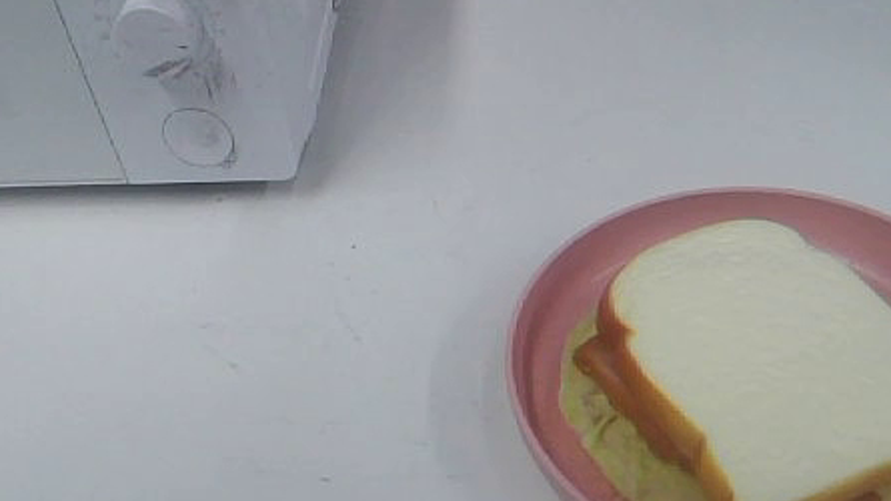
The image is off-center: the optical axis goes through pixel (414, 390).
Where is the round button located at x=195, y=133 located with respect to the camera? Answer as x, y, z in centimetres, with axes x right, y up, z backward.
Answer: -11.1, 13.0, -50.8
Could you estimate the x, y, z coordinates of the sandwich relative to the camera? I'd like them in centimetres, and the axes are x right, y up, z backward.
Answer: 12.3, -0.1, -37.0
